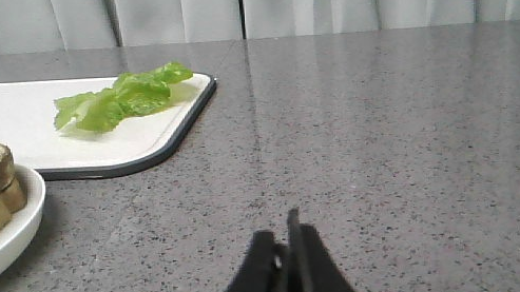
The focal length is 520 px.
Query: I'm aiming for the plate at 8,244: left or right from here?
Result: left
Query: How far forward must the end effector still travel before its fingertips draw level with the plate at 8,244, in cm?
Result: 13.8cm
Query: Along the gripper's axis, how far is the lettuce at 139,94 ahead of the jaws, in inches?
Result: 14.8in
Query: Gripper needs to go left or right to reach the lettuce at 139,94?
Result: left
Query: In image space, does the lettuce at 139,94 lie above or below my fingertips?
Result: above
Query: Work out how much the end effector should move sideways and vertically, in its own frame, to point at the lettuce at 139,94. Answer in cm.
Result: 13.6cm to the left, 7.4cm down
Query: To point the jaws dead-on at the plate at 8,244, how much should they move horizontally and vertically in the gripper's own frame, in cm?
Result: 14.5cm to the left, 8.4cm down
